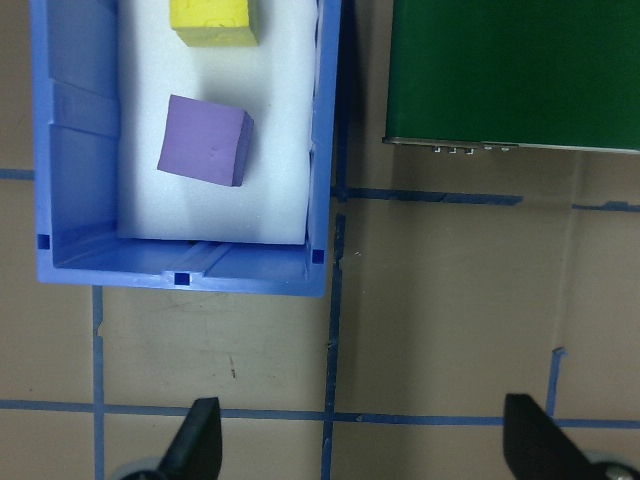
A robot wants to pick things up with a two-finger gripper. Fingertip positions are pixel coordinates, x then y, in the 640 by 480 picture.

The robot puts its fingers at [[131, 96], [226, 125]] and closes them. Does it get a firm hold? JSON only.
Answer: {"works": false, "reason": "finger_hits_object"}

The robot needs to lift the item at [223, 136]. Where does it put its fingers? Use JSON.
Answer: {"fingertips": [[161, 132], [256, 154]]}

